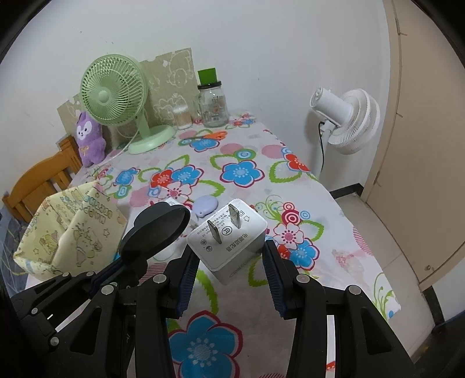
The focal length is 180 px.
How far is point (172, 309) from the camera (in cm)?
6.2
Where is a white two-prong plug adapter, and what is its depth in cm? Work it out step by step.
Position in the image: (230, 241)
Endpoints: (203, 263), (256, 211)
Size in pixels = sqrt((256 - 203)^2 + (263 - 211)^2) = 74 px
True size: about 3.9 cm
Depth = focal length * true size / size in pixels = 180 * 3.9 / 74 = 9.5 cm
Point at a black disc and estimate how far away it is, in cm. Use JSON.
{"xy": [157, 233], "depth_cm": 13.1}
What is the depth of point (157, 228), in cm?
12.9
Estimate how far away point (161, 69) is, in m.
0.461
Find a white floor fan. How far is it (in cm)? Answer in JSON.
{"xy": [346, 119], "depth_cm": 51.1}
